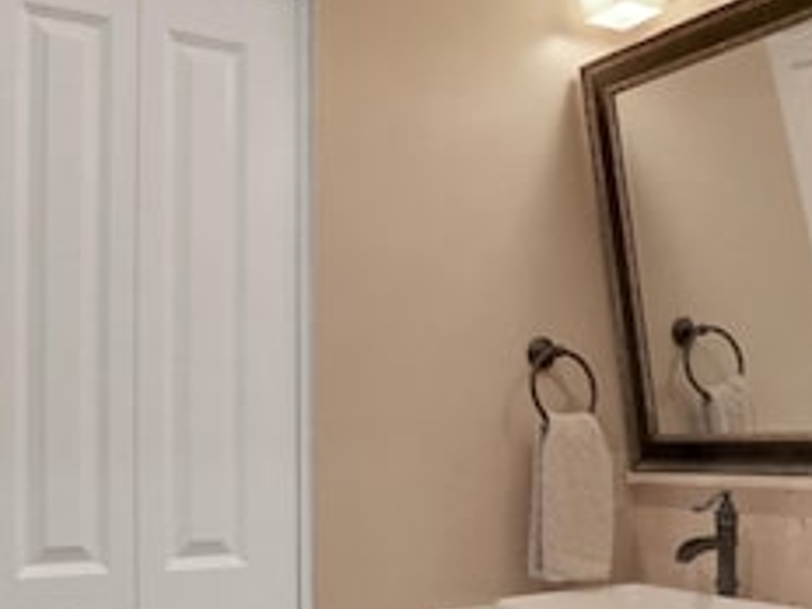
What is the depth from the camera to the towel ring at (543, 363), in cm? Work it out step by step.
Edge pixels: (547, 335), (547, 417)
Real span across the view ≈ 17.3 cm
Span in pixels = 417 - 335 = 82 px
Focal length ≈ 1140 px
Distance from the camera = focal length · real span / span in pixels = 1140 · 17.3 / 82 = 240.5 cm
